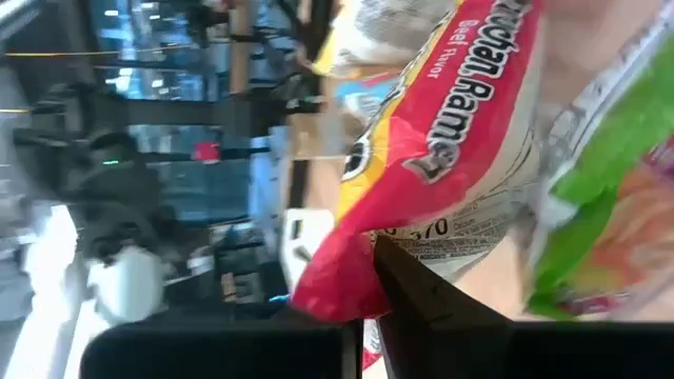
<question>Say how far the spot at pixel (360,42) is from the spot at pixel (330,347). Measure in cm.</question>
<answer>My estimate is 23.6 centimeters.</answer>
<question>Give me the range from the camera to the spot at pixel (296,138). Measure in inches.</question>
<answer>Its depth is about 17.3 inches.</answer>
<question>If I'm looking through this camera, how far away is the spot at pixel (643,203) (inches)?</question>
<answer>Its depth is about 7.4 inches.</answer>
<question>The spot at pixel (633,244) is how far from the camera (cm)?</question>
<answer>Estimated at 19.3 centimeters.</answer>
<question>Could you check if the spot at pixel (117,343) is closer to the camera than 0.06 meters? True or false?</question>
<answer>true</answer>
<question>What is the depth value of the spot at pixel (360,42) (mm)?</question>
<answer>The spot at pixel (360,42) sits about 237 millimeters away.</answer>
